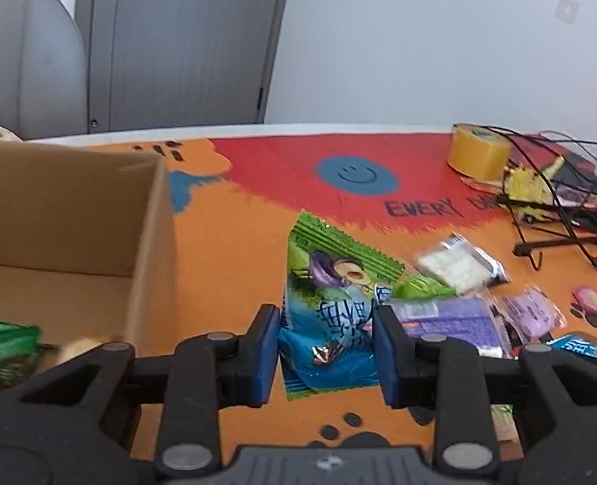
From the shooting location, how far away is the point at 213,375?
8.8 cm

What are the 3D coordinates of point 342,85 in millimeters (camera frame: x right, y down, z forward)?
(147, -531, 1556)

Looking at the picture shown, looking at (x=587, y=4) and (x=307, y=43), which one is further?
(x=307, y=43)

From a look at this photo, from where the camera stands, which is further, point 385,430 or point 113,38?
point 113,38

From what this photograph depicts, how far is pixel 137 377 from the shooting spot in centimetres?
9.4

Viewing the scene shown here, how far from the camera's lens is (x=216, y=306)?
0.326 m

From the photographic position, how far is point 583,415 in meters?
0.064

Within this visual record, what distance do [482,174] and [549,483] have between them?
1.854 ft

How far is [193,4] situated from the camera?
67.24 inches

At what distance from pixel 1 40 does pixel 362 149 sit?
0.696 metres

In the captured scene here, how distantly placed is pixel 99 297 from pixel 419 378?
25.4cm

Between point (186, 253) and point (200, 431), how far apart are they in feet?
1.002

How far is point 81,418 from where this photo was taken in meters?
0.070

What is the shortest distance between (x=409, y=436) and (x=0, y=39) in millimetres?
903

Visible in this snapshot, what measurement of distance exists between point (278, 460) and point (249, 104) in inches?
84.91

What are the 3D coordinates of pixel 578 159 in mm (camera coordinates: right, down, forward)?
(503, -142, 749)

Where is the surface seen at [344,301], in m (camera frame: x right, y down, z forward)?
(0.014, 0.018, 0.144)

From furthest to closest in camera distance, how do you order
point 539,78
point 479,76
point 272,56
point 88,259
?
point 272,56 → point 479,76 → point 539,78 → point 88,259

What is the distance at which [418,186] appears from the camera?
1.746ft

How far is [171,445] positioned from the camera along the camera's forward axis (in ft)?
0.216

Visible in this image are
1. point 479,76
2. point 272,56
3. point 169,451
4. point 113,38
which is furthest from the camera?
point 272,56

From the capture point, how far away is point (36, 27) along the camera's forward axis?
0.738m

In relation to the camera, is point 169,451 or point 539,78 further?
point 539,78
